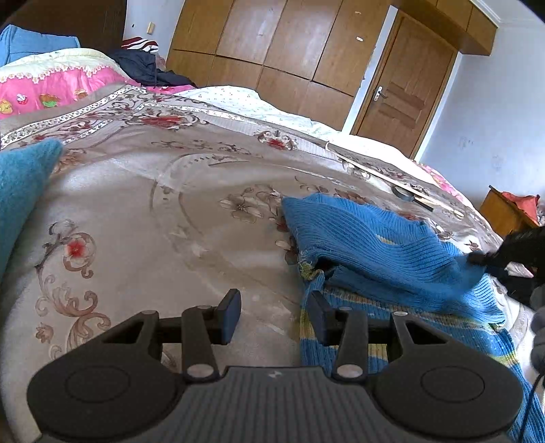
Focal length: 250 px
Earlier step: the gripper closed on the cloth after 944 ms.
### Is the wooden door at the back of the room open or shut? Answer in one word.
Shut

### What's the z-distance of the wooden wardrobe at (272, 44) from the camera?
Around 162.4 cm

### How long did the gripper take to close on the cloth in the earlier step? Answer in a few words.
944 ms

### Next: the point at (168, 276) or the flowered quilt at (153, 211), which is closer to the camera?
The point at (168, 276)

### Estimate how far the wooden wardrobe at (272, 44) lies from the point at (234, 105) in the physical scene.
Around 134.5 cm

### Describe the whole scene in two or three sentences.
A black gripper reaches over a bed with a pale, flower-patterned cover, where a blue garment lies bunched up. More fabric sits around the edges of the bed, including a piece with a bright pink border. Brown wooden furniture and a wooden door stand in the background.

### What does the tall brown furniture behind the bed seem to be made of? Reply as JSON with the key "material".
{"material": "wood"}

